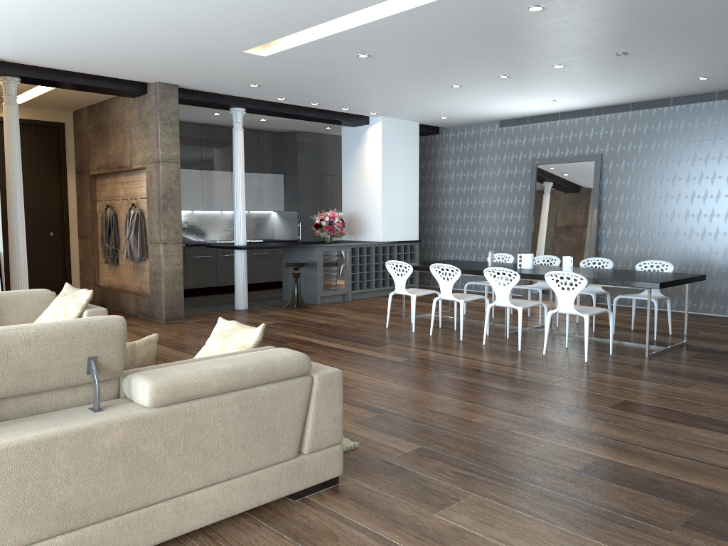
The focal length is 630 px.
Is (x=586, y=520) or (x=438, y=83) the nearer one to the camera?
(x=586, y=520)

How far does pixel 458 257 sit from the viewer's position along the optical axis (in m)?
11.7

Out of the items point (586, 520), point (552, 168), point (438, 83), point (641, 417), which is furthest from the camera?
point (552, 168)

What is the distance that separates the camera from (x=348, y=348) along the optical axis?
6.48 meters

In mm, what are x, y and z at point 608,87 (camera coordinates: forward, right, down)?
(8089, 3142, -2385)

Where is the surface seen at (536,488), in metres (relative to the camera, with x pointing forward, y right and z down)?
(3.10, 0.85, 1.06)

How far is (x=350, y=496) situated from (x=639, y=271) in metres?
5.10

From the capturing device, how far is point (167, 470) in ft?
8.17

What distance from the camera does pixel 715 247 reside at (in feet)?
27.9

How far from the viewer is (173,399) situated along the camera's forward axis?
8.19 ft

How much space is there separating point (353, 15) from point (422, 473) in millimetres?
4003

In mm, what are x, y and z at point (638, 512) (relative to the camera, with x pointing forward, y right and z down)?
(2843, 1239, 1082)

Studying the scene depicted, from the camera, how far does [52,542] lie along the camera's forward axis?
2.21 metres

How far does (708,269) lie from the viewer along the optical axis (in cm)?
858

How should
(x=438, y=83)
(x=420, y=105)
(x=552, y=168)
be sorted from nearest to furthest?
(x=438, y=83) < (x=420, y=105) < (x=552, y=168)

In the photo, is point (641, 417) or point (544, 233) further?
point (544, 233)

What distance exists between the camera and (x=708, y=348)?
6.39 metres

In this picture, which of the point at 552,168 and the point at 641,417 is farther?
the point at 552,168

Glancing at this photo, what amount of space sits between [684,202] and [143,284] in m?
7.52

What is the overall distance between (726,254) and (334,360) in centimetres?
579

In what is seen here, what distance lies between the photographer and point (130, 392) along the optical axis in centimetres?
254

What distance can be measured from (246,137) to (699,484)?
33.0 feet

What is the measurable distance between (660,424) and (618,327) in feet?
12.4
